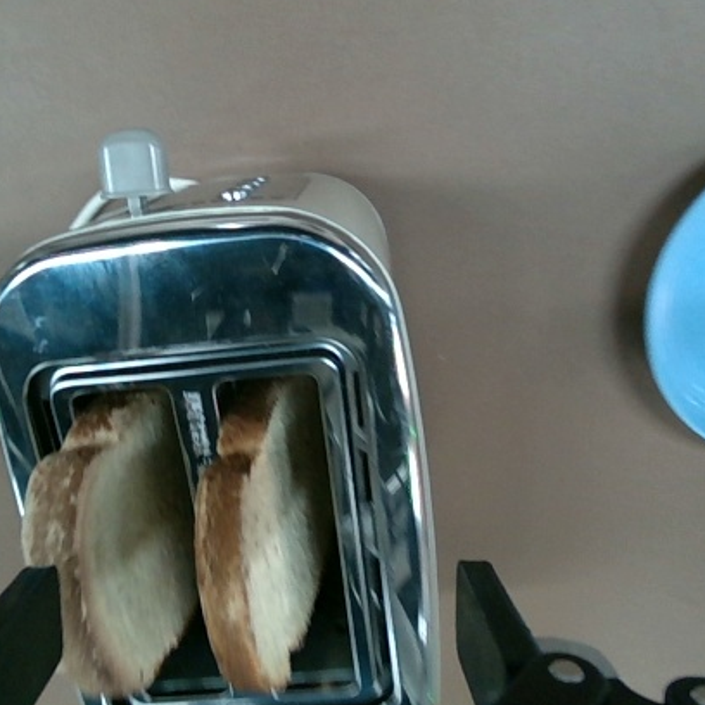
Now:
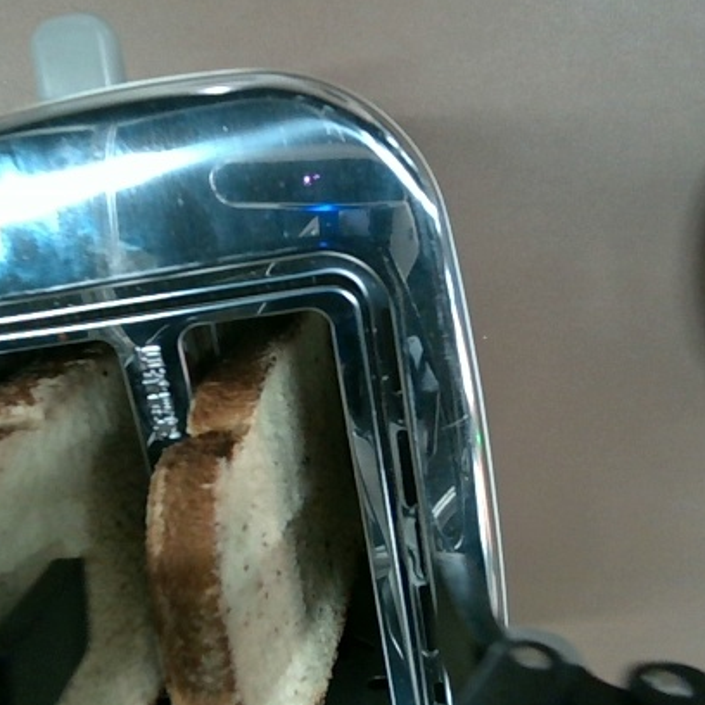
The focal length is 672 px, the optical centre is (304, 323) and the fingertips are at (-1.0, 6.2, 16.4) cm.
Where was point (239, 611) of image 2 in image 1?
[253, 574]
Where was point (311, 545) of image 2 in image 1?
[298, 528]
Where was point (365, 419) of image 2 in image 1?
[339, 445]
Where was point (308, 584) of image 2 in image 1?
[295, 556]
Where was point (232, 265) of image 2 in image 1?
[252, 342]
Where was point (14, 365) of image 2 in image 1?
[91, 396]
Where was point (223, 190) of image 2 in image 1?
[248, 294]
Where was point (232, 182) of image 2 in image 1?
[255, 289]
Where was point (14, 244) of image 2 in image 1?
[102, 322]
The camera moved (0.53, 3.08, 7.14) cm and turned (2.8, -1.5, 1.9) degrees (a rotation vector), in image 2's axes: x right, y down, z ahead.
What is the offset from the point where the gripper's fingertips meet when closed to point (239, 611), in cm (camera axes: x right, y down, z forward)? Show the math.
In image 1: (253, 574)
Lens distortion: small
Without the rotation = (253, 574) rotated by (-2.8, 1.5, -1.9) degrees = (279, 613)
Shift in x = 279 - 239 = 40 px
Pixels from centre = 279 - 304 = -25 px
Depth = (focal length · move right - pixels from centre · move ahead) / shift = (672 · 0.53 - (-25) · 7.14) / 40 = (356.16 - (-178.5)) / 40 = 534.66 / 40 = 13.4 cm
Right of the camera = (x - centre x) · depth / focal length = (239 - 304) · 13.4 / 672 = -1.3 cm
Down from the camera = (y - centre y) · depth / focal length = (611 - 323) · 13.4 / 672 = 5.7 cm
Offset = (right, down, depth) - fingertips = (-1.3, 5.7, 13.4) - (-1.0, 6.2, 16.4) = (-0.3, -0.5, -3.0) cm
Between the fingers? maybe
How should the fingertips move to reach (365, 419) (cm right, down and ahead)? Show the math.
In image 1: (339, 445)
Lens distortion: small
Without the rotation = (339, 445) rotated by (-2.8, 1.5, -1.9) degrees = (362, 478)
Shift in y = 478 - 419 = 59 px
Pixels from centre = 478 - 323 = 155 px
Depth = (focal length · move down - pixels from centre · move ahead) / shift = (672 · 3.08 - 155 · 7.14) / 59 = (2069.76 - 1106.7) / 59 = 963.06 / 59 = 16.3 cm
Right of the camera = (x - centre x) · depth / focal length = (365 - 304) · 16.3 / 672 = 1.5 cm
Down from the camera = (y - centre y) · depth / focal length = (419 - 323) · 16.3 / 672 = 2.3 cm
Offset = (right, down, depth) - fingertips = (1.5, 2.3, 16.3) - (-1.0, 6.2, 16.4) = (2.5, -3.9, -0.1) cm
Between the fingers? no
